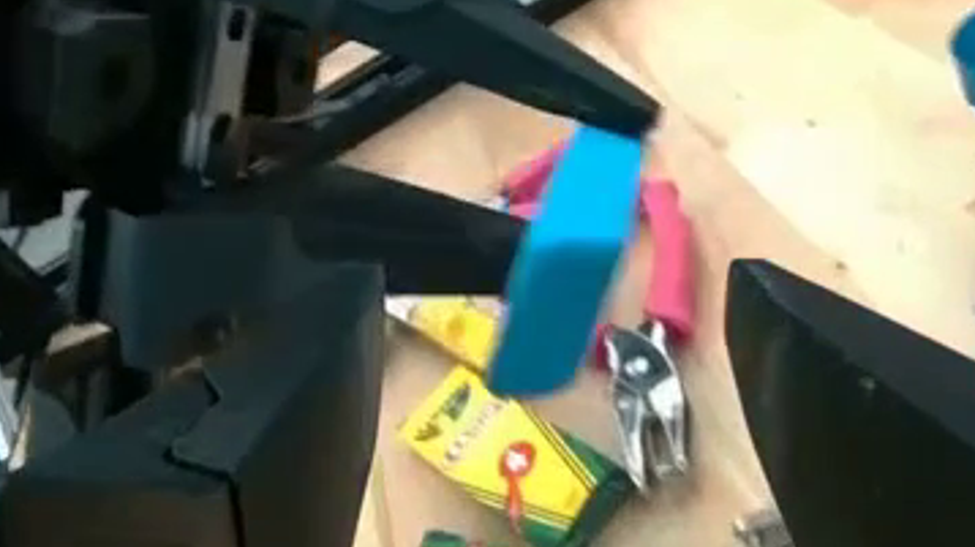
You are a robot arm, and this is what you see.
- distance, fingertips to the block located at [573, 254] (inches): 0.4
